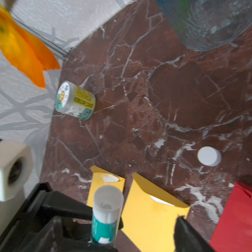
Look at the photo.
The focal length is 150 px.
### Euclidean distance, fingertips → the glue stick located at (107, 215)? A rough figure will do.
approximately 2 cm

